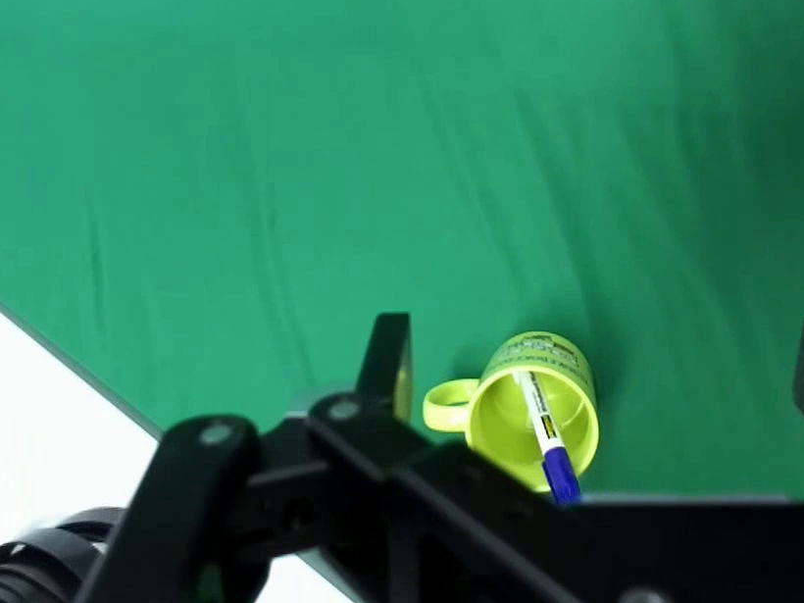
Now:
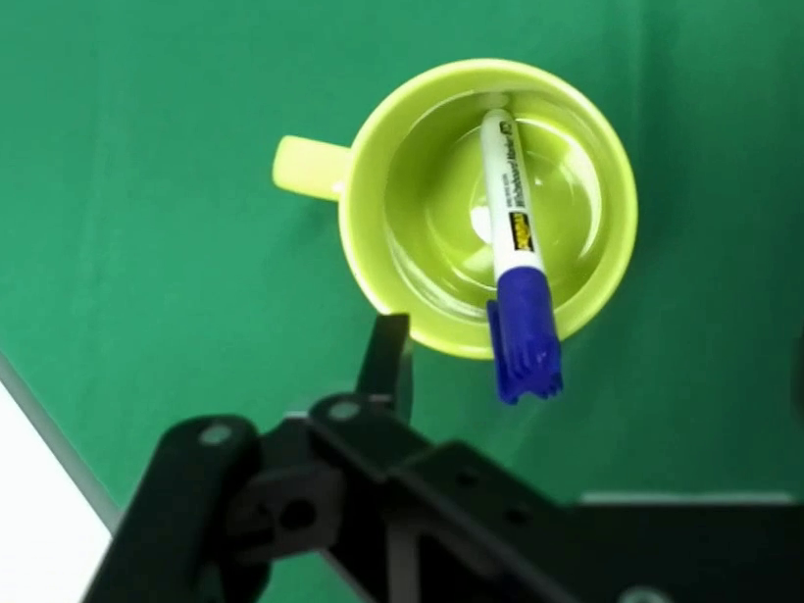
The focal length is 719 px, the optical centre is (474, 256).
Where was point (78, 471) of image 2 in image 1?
[329, 573]
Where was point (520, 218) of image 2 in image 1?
[546, 418]
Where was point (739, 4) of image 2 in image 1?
[626, 260]
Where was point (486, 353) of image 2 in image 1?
[547, 487]
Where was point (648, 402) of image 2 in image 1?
[635, 467]
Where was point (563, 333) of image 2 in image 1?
[578, 471]
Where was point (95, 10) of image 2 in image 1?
[288, 330]
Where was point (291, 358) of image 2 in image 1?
hidden
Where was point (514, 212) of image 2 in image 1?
[543, 415]
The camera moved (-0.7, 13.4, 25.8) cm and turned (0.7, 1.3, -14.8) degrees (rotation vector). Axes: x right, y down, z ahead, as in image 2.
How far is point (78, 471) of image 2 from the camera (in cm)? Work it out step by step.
Match in image 1: (329, 573)
Lens distortion: small
Corrected for the turn = (329, 573) rotated by (-0.7, -1.3, 14.8) degrees = (233, 535)
Disparity in x = 233 - 78 = 155 px
Pixels from centre = 233 - 474 = -241 px
Depth = (focal length · move right - pixels from centre · move ahead) / disparity = (719 · (-0.7) - (-241) · 25.8) / 155 = (-503.3 - (-6217.8)) / 155 = 5714.5 / 155 = 36.9 cm
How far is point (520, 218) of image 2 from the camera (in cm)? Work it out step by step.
Match in image 1: (546, 418)
Lens distortion: small
Corrected for the turn = (546, 418) rotated by (-0.7, -1.3, 14.8) degrees = (485, 438)
Disparity in y = 438 - 218 = 220 px
Pixels from centre = 438 - 256 = 182 px
Depth = (focal length · move down - pixels from centre · move ahead) / disparity = (719 · 13.4 - 182 · 25.8) / 220 = (9634.6 - 4695.6) / 220 = 4939 / 220 = 22.4 cm
